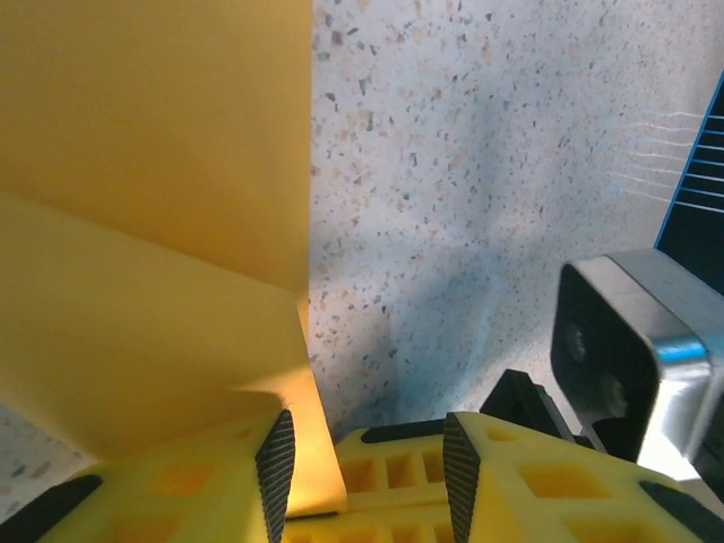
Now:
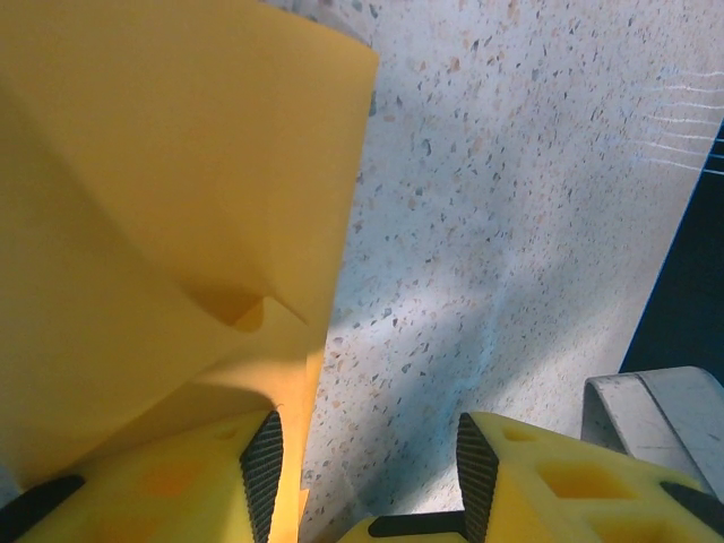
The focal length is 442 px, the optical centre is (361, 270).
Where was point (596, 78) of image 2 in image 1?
[562, 111]
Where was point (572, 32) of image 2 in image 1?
[539, 71]
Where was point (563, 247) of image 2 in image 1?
[536, 259]
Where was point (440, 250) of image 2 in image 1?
[423, 249]
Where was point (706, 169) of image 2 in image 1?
[676, 201]
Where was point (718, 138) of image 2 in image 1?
[688, 173]
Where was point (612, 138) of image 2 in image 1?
[579, 164]
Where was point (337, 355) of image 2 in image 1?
[334, 331]
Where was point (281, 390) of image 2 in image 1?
moved
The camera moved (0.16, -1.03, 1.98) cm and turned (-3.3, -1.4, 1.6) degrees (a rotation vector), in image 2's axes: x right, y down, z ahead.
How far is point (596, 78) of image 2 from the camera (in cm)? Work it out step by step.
In image 1: (562, 111)
Lens distortion: small
With the camera's turn undone = (562, 111) rotated by (3.3, 1.4, -1.6) degrees = (575, 74)
Disparity in x = 575 - 596 = -21 px
Pixels from centre = 575 - 361 = 214 px
Depth = (focal length × move right - pixels from centre × move ahead) / disparity = (442 × 0.16 - 214 × 1.98) / (-21) = (70.72 - 423.72) / (-21) = -353 / (-21) = 16.8 cm
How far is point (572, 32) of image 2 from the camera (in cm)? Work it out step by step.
In image 1: (539, 71)
Lens distortion: small
With the camera's turn undone = (539, 71) rotated by (3.3, 1.4, -1.6) degrees = (551, 32)
Disparity in x = 551 - 572 = -21 px
Pixels from centre = 551 - 361 = 190 px
Depth = (focal length × move right - pixels from centre × move ahead) / disparity = (442 × 0.16 - 190 × 1.98) / (-21) = (70.72 - 376.2) / (-21) = -305.48 / (-21) = 14.5 cm
